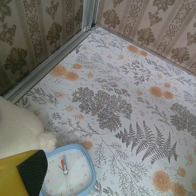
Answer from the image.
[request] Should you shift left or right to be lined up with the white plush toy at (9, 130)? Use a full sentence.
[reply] The lateral correction needed for the white plush toy at (9, 130) is to the left.
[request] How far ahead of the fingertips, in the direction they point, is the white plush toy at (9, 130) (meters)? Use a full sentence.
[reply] In the gripper's forward direction, the gap from the tips to the white plush toy at (9, 130) measures 0.105 m.
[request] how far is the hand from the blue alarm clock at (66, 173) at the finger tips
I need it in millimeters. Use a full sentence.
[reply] The gap from the gripper tips to the blue alarm clock at (66, 173) is around 216 mm.
